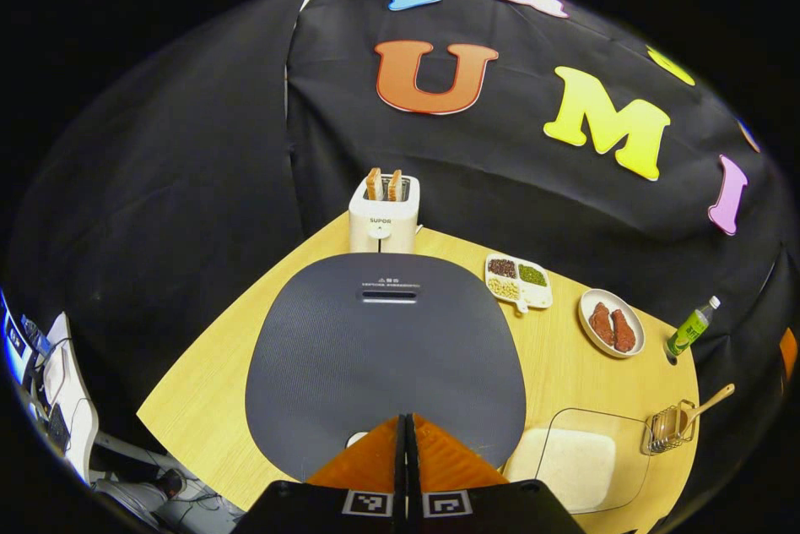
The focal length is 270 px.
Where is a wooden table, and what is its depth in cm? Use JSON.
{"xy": [213, 395], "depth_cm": 29.1}
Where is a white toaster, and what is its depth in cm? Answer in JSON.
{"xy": [382, 213], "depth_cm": 38.1}
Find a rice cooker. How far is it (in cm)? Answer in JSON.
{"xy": [382, 352], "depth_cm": 19.0}
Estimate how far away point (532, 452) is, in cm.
28.2
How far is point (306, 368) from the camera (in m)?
0.17
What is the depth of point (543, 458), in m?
0.28
